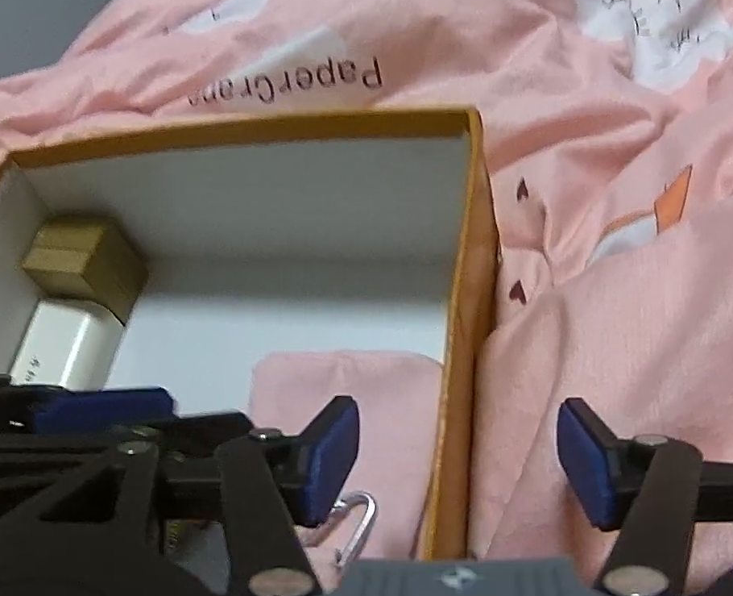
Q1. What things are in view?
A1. Open box, small gold block, white object, pink pouch, metal clip, printed bedding, gripper

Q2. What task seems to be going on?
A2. The gripper seems to be picking up or placing items in an open box on a bed.

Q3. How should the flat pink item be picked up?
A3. Pinch its soft edge gently and lift it straight up, clear of the box wall.

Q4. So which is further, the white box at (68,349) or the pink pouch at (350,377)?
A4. the white box

